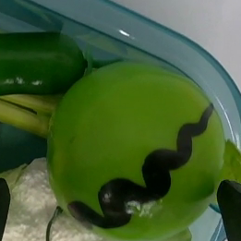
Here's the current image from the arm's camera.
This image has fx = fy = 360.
depth of the surface at (20, 168) relative to the green ball @ (133, 149), how much more
Depth-wise, the surface at (20, 168) exceeds the green ball @ (133, 149) by 2.8 in.
Distance of the surface at (236, 172) from the lens?
The surface at (236, 172) is at a depth of 6.6 in.
Which object, the surface at (128, 29) or the surface at (193, 138), has more distance to the camera?
Of the surface at (128, 29) and the surface at (193, 138), the more remote from the camera is the surface at (128, 29).
What distance separates the surface at (50, 163) from the camera?
The distance between the lens and the surface at (50, 163) is 6.1 in.
Which lies at a shorter distance from the camera: the surface at (57, 70) or the surface at (68, 178)?
Checking the surface at (57, 70) against the surface at (68, 178), the one with less depth is the surface at (68, 178).
